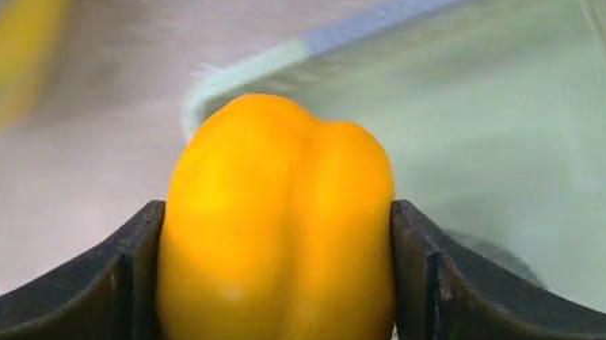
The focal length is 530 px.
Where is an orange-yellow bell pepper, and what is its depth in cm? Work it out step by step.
Location: (274, 290)
Edges: (159, 265), (391, 265)
Size in the image = 391 − 159 = 232 px
Physical size ≈ 5.5 cm
Distance from the camera = focal length × physical size / size in the image = 530 × 5.5 / 232 = 12.6 cm
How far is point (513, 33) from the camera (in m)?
0.287
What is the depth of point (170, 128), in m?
0.346
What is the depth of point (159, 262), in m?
0.124
